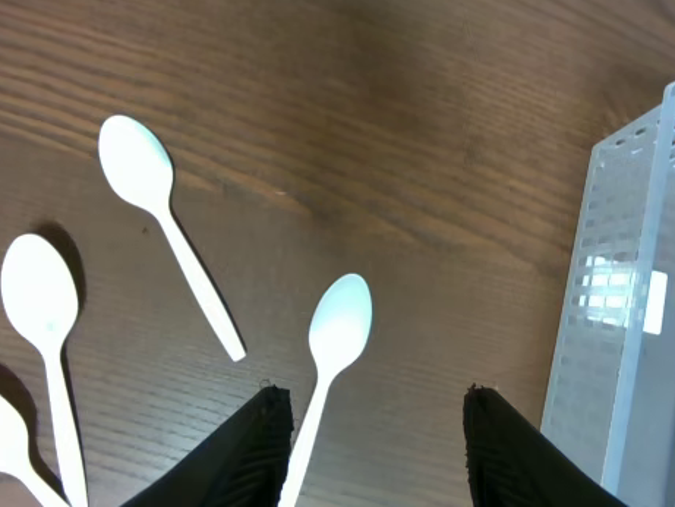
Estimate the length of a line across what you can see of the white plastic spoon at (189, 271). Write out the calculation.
Actual size ≈ 16.9 cm
Edges: (112, 117), (234, 361)
Size in pixels = √((234 - 112)² + (361 - 117)²) = 273 px
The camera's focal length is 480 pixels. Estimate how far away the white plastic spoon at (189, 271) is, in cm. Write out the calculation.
Distance = focal length · actual size / size in pixels = 480 · 16.9 / 273 = 29.7 cm
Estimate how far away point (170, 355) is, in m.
0.288
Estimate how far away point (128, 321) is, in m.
0.285
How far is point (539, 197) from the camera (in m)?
0.341
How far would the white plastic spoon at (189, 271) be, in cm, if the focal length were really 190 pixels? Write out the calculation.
Distance = focal length · actual size / size in pixels = 190 · 16.9 / 273 = 11.8 cm
